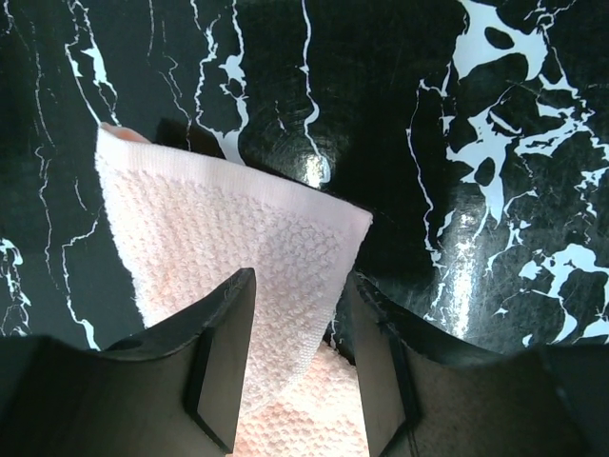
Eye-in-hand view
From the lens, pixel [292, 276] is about 15.3 cm away.
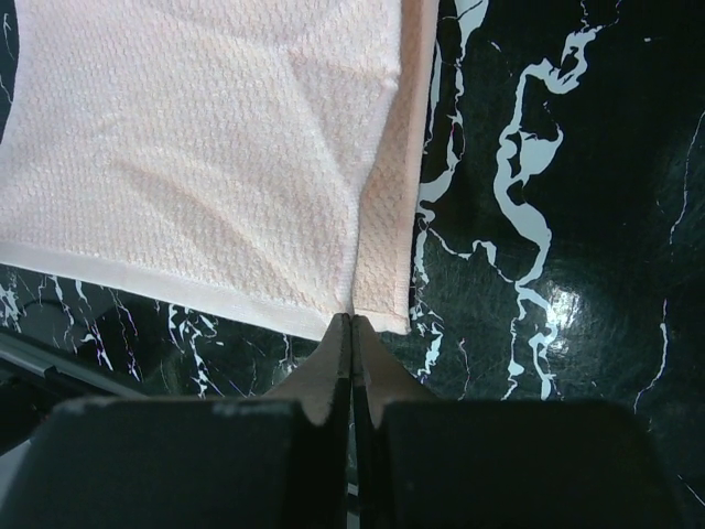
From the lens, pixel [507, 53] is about 16.2 cm away.
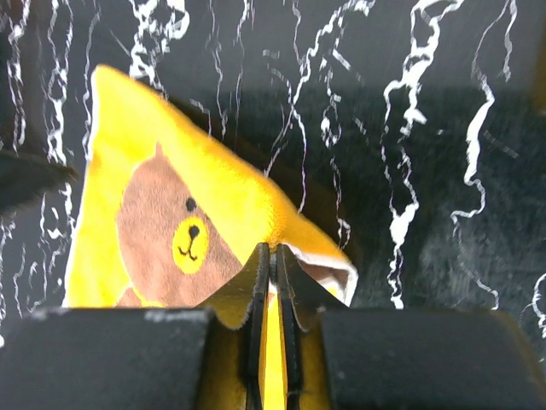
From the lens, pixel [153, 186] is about 27.2 cm away.
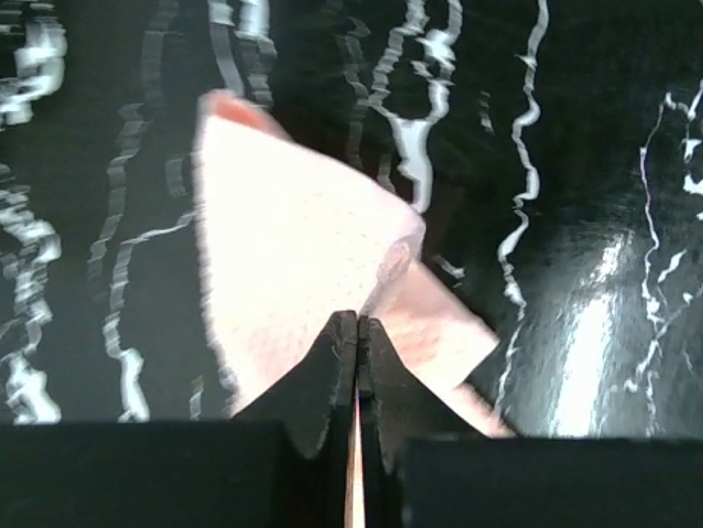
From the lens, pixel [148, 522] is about 3.1 cm away.
